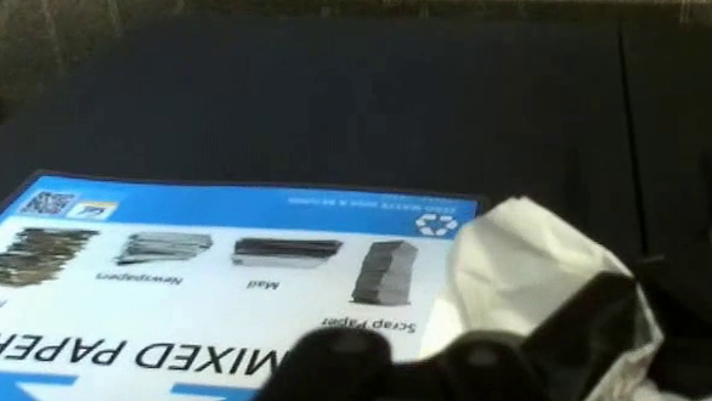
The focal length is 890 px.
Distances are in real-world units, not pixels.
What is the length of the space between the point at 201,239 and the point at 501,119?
9.27 inches

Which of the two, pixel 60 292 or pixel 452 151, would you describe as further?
pixel 452 151

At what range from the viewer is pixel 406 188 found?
0.546m

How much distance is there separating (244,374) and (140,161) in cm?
24.1

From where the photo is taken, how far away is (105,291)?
1.556ft

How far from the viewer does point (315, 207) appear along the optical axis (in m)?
0.533

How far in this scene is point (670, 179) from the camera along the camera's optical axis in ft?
1.744

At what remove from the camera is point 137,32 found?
0.845m

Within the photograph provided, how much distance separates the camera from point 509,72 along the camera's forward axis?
27.92 inches

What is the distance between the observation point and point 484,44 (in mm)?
770

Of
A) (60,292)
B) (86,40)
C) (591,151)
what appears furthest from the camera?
(86,40)

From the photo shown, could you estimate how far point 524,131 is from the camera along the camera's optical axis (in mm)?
605

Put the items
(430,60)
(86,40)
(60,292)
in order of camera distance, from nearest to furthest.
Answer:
1. (60,292)
2. (430,60)
3. (86,40)

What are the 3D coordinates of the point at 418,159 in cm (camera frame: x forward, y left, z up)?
(57.8, -4.1, 2.6)

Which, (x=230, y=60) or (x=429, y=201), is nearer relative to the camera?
(x=429, y=201)

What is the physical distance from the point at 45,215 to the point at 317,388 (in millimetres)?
467

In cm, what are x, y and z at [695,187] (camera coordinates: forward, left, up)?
(52.0, -20.6, 0.8)

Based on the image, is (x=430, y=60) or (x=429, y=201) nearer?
(x=429, y=201)

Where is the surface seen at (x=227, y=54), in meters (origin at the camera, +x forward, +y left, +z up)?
(0.779, 0.107, 0.125)

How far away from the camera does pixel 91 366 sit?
1.386 feet

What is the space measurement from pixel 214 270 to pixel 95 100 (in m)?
0.277

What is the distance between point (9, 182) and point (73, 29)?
47.7 centimetres

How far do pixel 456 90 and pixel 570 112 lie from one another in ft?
0.310
